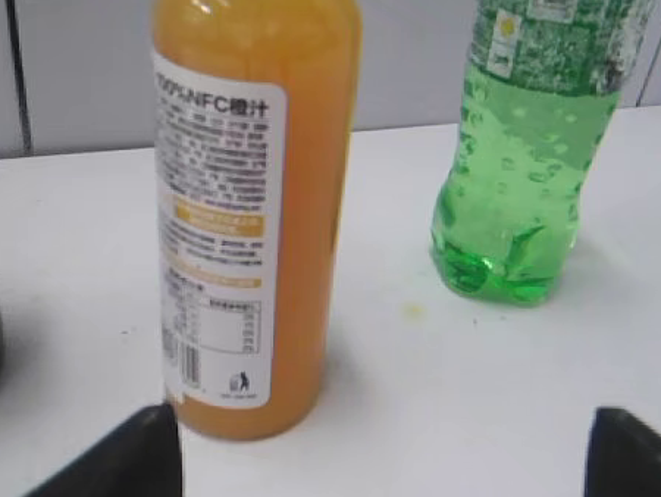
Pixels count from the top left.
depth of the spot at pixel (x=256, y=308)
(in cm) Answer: Roughly 19.7 cm
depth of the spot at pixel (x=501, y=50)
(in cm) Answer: Roughly 24.9 cm
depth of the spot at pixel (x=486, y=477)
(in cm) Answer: Roughly 21.9 cm
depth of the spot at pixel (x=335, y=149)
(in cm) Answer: Roughly 18.5 cm
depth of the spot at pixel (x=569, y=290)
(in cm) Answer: Roughly 31.1 cm
